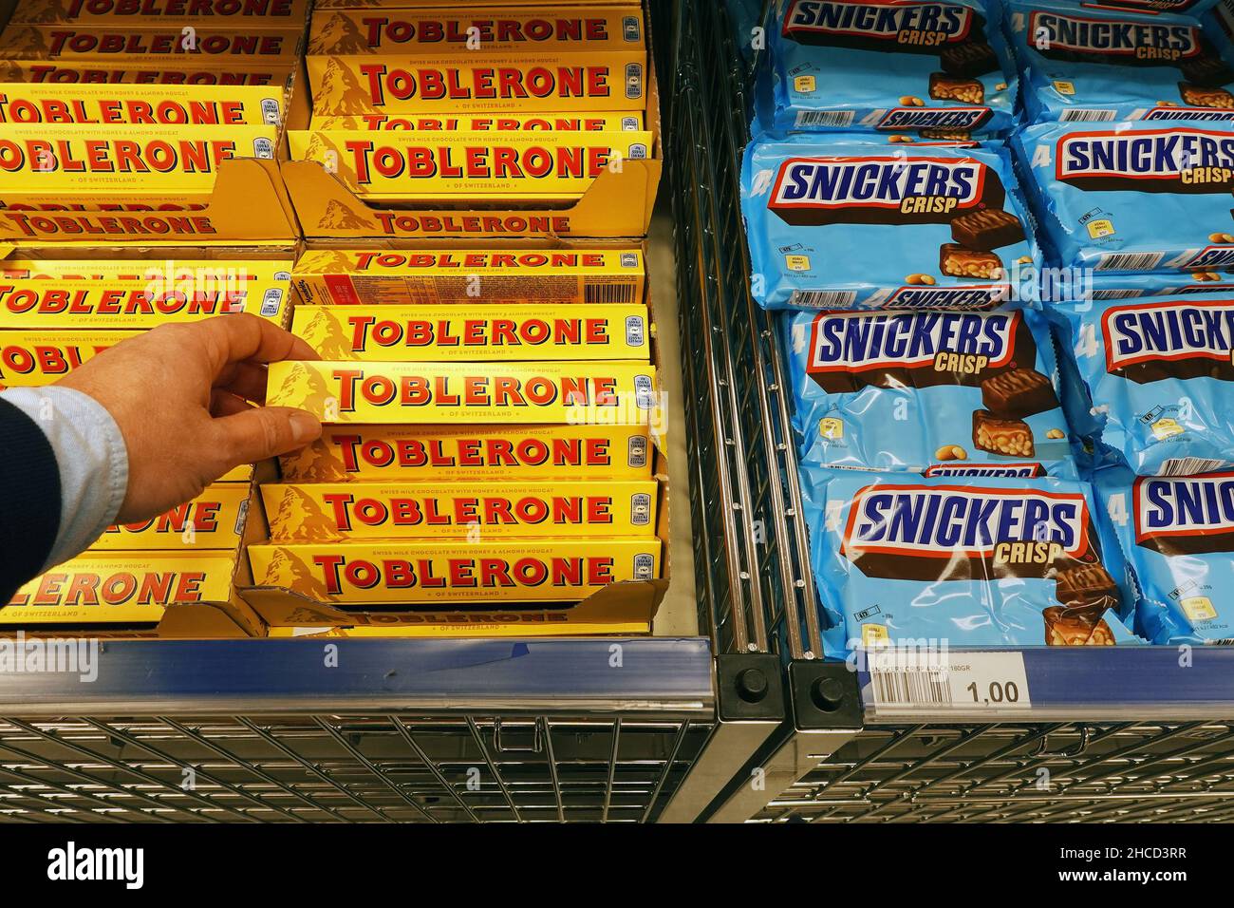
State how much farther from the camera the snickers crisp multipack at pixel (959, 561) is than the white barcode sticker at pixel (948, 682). 13.6 cm
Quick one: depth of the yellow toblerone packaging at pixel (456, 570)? 48.9 cm
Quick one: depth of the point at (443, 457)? 49.0 cm
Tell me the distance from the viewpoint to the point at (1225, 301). 52.1 cm
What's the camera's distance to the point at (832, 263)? 52.7 cm
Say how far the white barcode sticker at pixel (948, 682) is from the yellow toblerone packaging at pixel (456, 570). 26.2 cm
